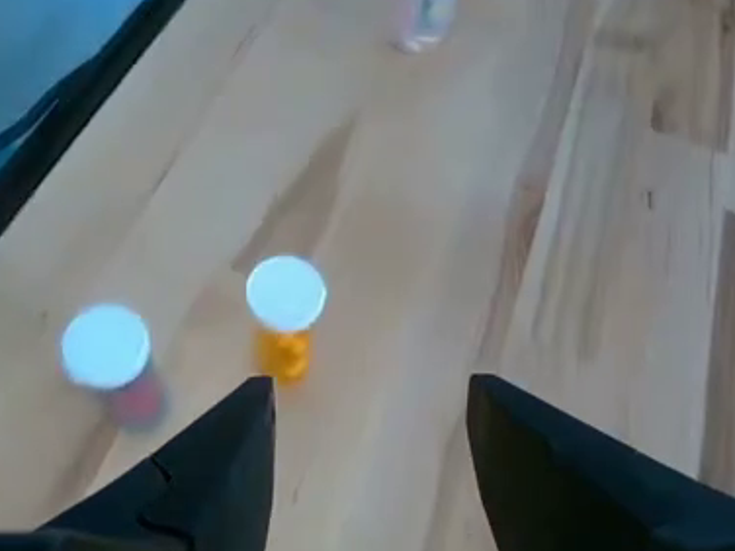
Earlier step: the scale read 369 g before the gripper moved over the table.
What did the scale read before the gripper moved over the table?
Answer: 369 g
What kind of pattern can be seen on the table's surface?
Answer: The surface has a wood grain pattern with darker streaks and a few small knots.
lateral offset of the point @ column 108, row 358 from the gripper fingers in cm?
Answer: Left 7.7 cm.
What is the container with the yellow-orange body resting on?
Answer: It is resting on the wooden surface.
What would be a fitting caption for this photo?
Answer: Gripper over white-lidded containers on a wooden table
Does the TCP fall short of the orange bottle @ column 284, row 317 after 17 cm along its heading?
Answer: Nope.
